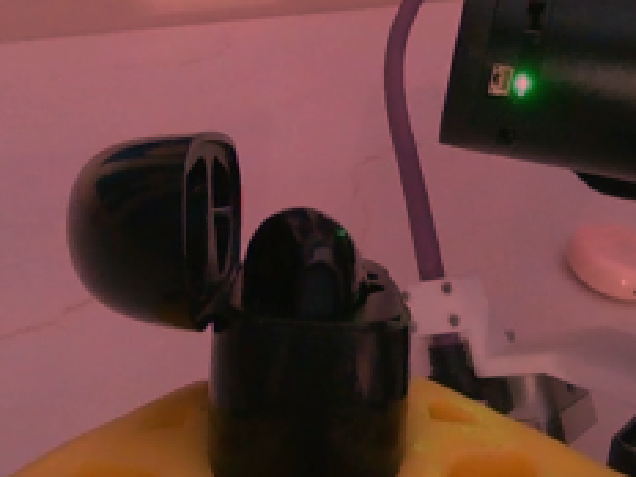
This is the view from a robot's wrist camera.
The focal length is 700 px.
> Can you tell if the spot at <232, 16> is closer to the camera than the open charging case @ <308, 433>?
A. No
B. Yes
A.
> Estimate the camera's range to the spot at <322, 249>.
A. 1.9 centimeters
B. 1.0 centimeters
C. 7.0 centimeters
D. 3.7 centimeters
C.
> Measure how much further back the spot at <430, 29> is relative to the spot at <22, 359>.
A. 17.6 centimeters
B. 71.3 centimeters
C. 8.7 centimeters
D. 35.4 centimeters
D.
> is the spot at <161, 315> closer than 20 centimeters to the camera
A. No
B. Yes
B.
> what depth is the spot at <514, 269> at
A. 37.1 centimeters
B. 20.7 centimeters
A.
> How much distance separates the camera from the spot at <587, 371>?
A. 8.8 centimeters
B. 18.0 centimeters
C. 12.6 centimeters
B.
